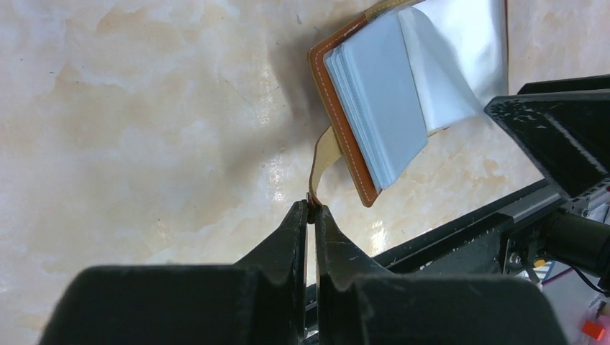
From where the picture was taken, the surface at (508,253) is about 358 millimeters away.
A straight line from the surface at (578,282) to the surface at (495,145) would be 425 millimeters long.
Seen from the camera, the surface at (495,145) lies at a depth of 301 millimeters.
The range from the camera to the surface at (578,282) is 532 millimeters.
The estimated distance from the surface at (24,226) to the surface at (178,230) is 64 millimeters.
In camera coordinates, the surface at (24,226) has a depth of 135 millimeters.
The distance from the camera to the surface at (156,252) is 167 millimeters.
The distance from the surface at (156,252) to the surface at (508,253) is 371 millimeters.
